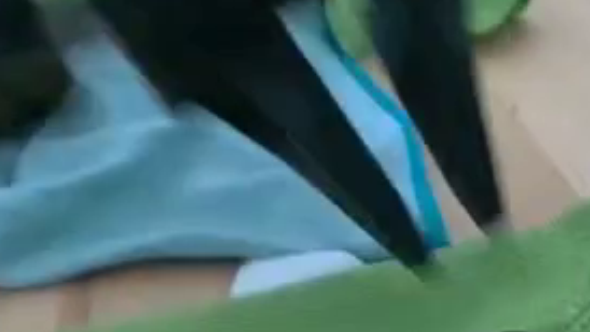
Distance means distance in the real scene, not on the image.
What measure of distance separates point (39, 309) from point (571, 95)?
249 mm

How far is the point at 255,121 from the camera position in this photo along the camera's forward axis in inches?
6.90

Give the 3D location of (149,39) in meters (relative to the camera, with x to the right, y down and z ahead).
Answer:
(-0.029, -0.025, 0.155)

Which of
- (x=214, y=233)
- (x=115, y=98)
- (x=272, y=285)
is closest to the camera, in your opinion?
(x=272, y=285)

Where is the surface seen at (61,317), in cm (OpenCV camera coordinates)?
(-8.0, 5.3, 25.7)

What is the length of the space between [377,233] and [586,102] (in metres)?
0.205

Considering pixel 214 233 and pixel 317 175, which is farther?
pixel 214 233

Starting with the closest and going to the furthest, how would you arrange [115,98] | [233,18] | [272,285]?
[233,18] → [272,285] → [115,98]

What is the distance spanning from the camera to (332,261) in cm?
24.6

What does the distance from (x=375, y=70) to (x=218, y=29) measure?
9.13 inches

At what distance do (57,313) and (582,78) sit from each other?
262 millimetres

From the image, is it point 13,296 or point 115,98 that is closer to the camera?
point 13,296

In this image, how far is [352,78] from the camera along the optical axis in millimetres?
368

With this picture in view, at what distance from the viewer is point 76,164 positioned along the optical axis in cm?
29.8

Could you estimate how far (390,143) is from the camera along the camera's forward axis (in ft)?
0.969

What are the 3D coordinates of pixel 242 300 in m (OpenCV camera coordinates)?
(-0.017, 0.044, 0.234)

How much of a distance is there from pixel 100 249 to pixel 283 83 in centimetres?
14.5

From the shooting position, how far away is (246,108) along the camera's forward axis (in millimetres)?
162

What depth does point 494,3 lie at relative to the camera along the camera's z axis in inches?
15.10

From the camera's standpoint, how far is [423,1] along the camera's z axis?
0.162 m

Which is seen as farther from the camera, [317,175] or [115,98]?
[115,98]

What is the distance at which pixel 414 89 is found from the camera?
170 mm

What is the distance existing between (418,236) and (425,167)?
0.133m
